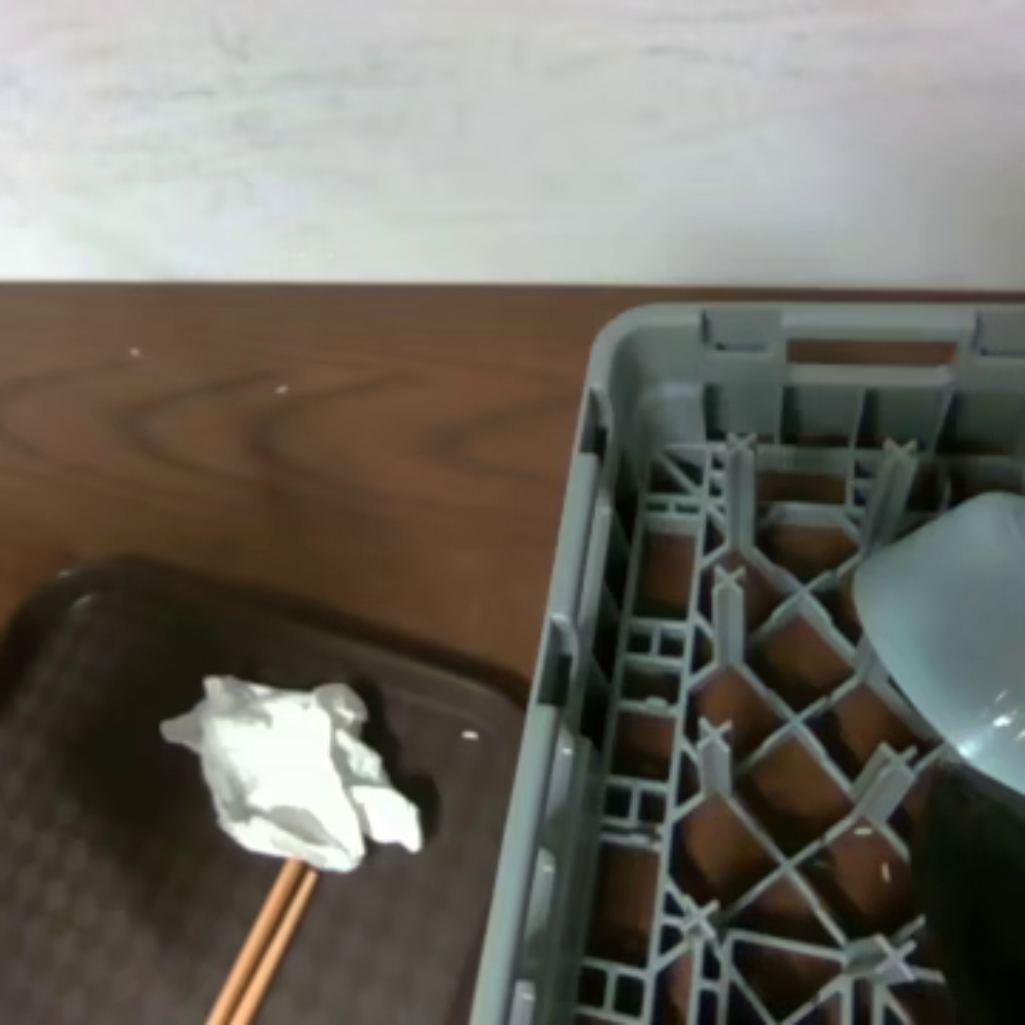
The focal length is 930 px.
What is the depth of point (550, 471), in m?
0.46
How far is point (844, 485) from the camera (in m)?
0.40
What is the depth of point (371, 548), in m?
0.47
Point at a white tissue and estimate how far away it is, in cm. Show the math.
Location: (300, 787)
Edges: (238, 682), (355, 863)
Apparent size = √((355 - 238)² + (863 - 682)²) = 216 px
Physical size ≈ 9.8 cm
Distance from the camera = focal length · physical size / apparent size = 930 · 9.8 / 216 = 42.2 cm
